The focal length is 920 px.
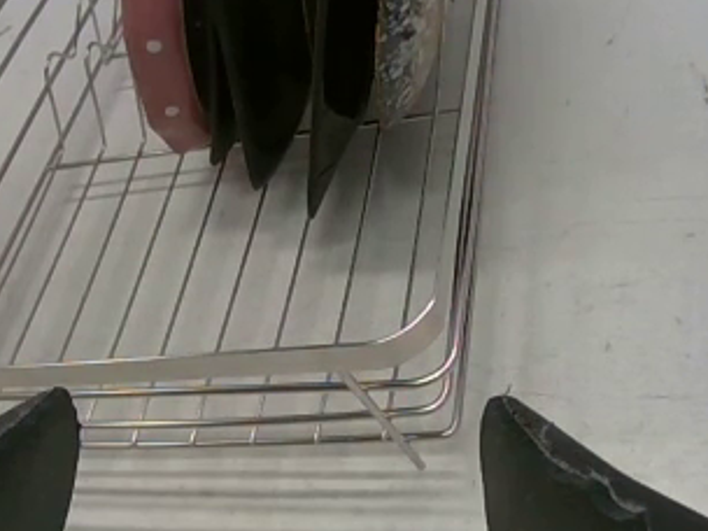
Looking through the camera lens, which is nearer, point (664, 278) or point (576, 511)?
point (576, 511)

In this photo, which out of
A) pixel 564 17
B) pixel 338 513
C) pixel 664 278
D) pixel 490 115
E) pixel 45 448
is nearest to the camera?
pixel 45 448

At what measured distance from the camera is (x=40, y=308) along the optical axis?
1.707 ft

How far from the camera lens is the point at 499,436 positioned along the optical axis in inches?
5.38

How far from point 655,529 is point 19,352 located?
18.29 inches

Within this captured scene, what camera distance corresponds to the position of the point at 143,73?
441 millimetres

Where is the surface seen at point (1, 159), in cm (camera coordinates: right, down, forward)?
(-24.9, -7.5, 63.8)

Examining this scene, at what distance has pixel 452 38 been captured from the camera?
0.560m

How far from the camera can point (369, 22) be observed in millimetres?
353

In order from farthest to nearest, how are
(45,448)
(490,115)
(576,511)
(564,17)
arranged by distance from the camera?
(564,17)
(490,115)
(45,448)
(576,511)

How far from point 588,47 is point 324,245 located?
0.614ft

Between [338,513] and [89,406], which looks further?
[89,406]

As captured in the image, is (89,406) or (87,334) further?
(87,334)

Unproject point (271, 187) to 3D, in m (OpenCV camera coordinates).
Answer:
(-0.048, -0.044, 0.524)

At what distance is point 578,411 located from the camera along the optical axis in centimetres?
37.4

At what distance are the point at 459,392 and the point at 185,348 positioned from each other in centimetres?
14.9

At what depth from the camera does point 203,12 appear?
42.9 cm

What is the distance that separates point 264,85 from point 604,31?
210mm

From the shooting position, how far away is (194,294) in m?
0.488

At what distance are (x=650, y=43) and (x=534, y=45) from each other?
0.211 ft

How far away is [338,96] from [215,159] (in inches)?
5.00

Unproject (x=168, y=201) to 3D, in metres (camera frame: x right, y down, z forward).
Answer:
(-0.111, -0.038, 0.545)

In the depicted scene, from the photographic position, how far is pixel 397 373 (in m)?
0.414
